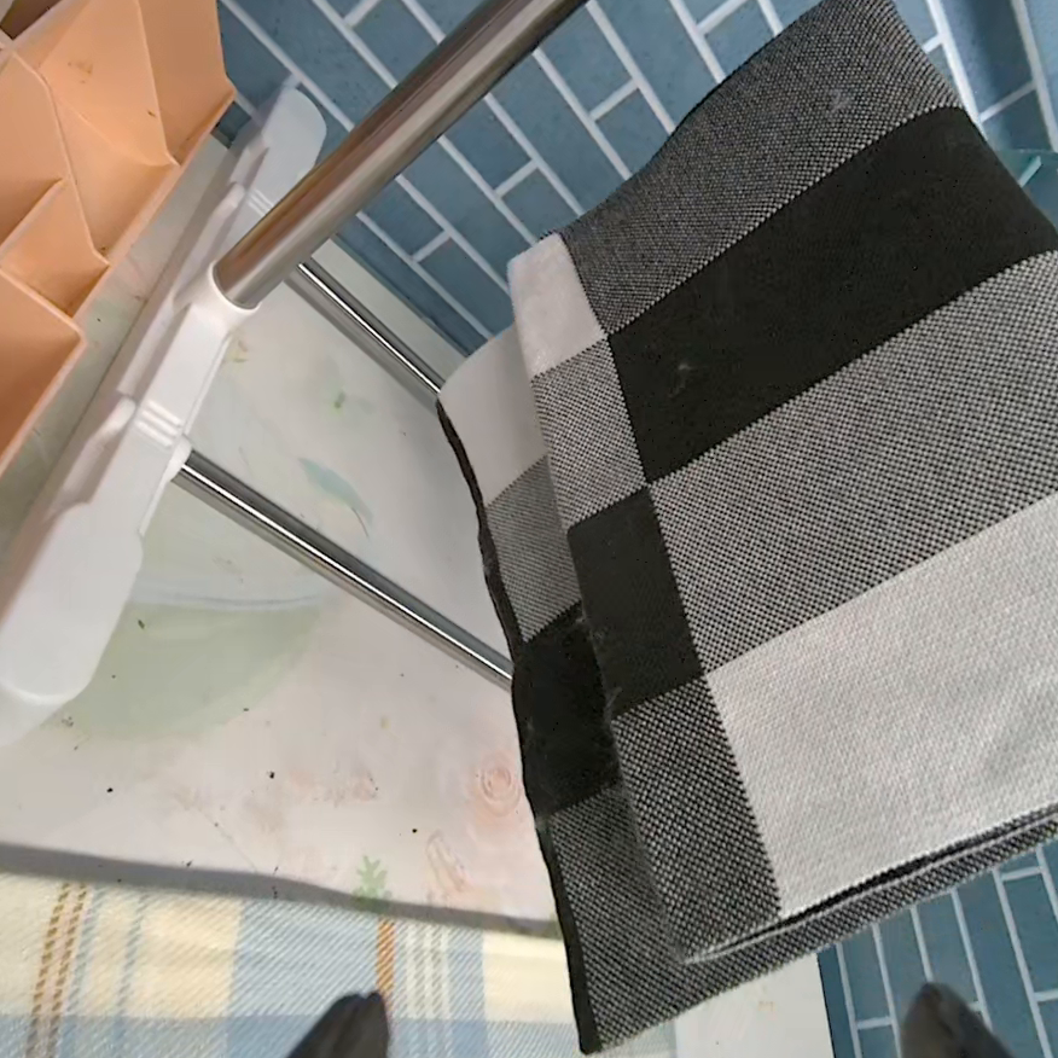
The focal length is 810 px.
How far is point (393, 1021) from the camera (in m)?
0.36
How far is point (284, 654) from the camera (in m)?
0.39
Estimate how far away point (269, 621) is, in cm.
39.1
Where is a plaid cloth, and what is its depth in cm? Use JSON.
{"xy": [906, 592], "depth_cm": 24.9}
